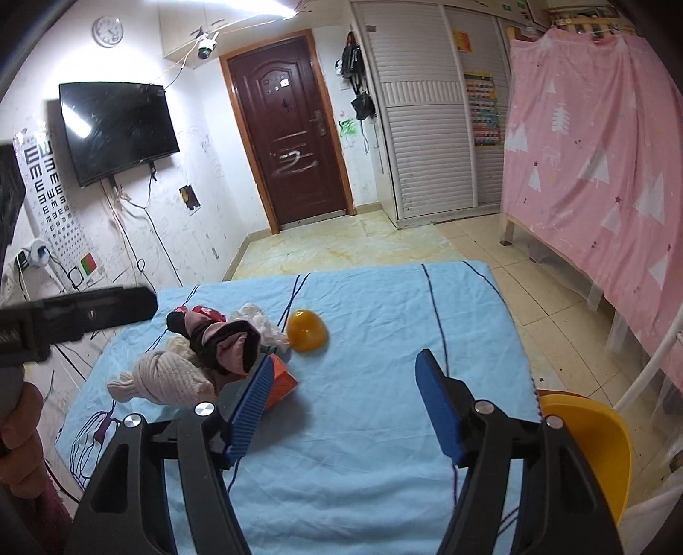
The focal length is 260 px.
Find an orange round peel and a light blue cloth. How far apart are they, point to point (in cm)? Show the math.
Orange round peel: pixel (306, 330), depth ≈ 24.5 cm
Light blue cloth: pixel (384, 448), depth ≈ 15.5 cm
Difference across the image ≈ 9.5 cm
Depth difference = 24.5 - 15.5 = 9.0 cm
Distance = sqrt(difference across the image^2 + depth difference^2) = sqrt(9.5^2 + 9.0^2) = 13.1 cm
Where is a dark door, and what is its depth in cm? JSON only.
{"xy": [290, 128], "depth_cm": 211.6}
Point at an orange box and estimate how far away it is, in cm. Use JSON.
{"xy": [284, 380], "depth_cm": 18.7}
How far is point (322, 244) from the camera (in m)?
2.216
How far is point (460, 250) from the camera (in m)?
1.708
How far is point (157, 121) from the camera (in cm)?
104.2
